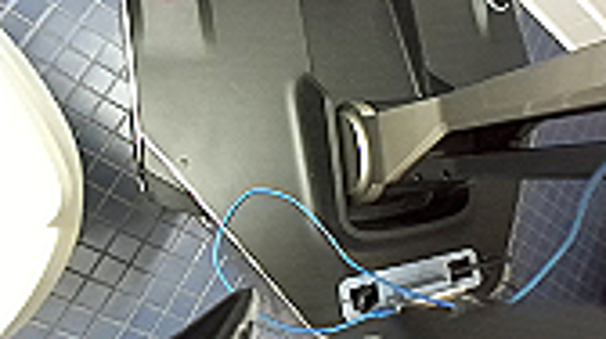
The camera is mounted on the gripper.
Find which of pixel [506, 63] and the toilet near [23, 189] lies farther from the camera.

Pixel [506, 63]

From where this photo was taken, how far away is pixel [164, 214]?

~65.9 cm

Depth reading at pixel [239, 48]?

~41.9 cm

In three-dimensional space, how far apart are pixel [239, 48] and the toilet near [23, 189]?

~28.3 cm

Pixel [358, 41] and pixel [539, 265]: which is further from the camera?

Pixel [539, 265]

